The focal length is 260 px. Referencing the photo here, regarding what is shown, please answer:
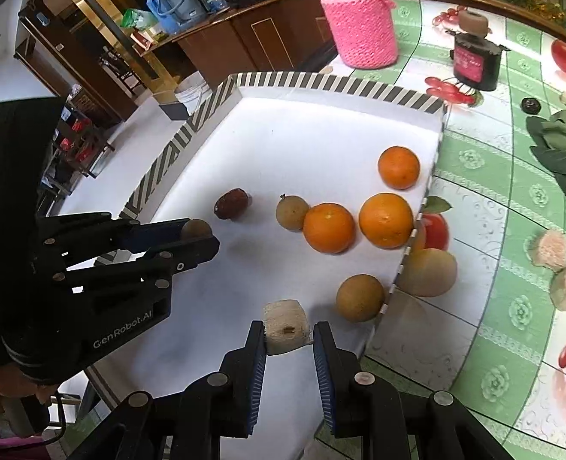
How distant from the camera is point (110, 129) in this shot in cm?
295.4

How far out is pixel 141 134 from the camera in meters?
2.272

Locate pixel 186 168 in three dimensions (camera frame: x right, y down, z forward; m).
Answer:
(-0.098, -0.065, 0.255)

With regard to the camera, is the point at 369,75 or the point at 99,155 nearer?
the point at 369,75

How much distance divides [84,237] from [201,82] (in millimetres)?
1703

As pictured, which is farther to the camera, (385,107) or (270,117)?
(270,117)

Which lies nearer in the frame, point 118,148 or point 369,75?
point 369,75

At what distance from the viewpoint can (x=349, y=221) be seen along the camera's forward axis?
15.6 cm

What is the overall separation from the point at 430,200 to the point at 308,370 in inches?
5.64

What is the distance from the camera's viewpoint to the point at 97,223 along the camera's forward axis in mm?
149

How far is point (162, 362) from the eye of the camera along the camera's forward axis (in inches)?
6.78

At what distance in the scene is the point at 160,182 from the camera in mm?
234

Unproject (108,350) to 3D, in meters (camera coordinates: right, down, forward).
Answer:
(-0.073, 0.047, 0.083)

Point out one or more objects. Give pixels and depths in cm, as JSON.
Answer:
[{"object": "beige fruit chunk", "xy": [286, 326], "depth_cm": 10.7}, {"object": "green fruit-print tablecloth", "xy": [509, 232], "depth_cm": 13.6}]

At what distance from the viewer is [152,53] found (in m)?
1.335

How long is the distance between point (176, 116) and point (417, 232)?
227.5 centimetres

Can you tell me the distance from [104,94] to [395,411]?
3.729m

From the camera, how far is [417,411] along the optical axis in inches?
2.27
